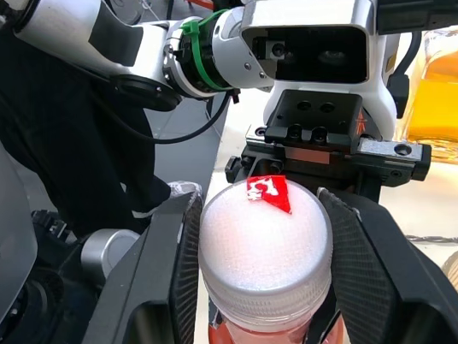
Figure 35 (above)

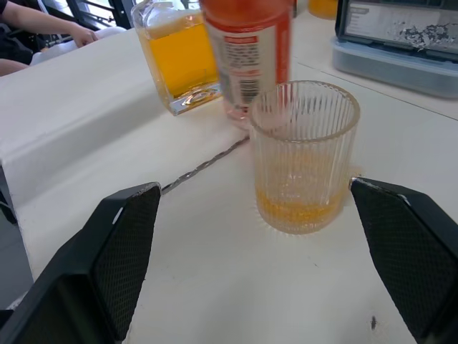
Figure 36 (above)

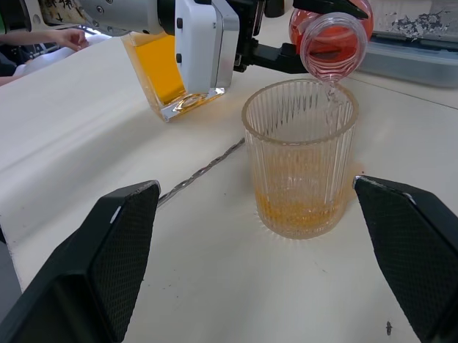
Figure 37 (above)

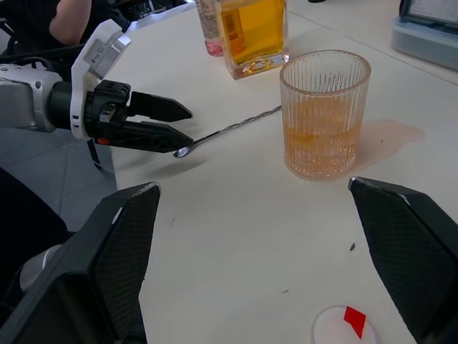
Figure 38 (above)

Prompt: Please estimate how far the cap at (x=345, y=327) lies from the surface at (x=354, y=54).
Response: Approximately 201 mm.

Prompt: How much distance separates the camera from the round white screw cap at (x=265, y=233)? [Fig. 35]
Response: Approximately 87 mm.

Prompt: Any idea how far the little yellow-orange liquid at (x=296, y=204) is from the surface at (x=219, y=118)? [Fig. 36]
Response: Approximately 178 mm.

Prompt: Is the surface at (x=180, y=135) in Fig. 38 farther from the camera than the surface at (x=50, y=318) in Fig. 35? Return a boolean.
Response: False

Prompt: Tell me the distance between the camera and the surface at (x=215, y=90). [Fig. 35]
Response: Approximately 287 mm.

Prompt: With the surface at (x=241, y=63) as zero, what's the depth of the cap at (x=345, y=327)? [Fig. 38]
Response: Approximately -231 mm.

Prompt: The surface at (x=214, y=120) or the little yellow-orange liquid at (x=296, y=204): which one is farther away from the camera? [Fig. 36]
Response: The surface at (x=214, y=120).

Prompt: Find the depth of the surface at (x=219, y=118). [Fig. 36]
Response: Approximately 339 mm.

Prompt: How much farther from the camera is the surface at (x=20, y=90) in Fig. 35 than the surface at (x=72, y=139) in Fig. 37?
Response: 207 mm.

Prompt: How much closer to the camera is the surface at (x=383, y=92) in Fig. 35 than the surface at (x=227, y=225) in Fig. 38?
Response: 98 mm.

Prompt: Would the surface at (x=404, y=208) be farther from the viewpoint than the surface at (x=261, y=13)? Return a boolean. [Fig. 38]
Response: False

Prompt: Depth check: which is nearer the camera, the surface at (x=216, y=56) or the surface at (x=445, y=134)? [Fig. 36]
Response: The surface at (x=216, y=56).

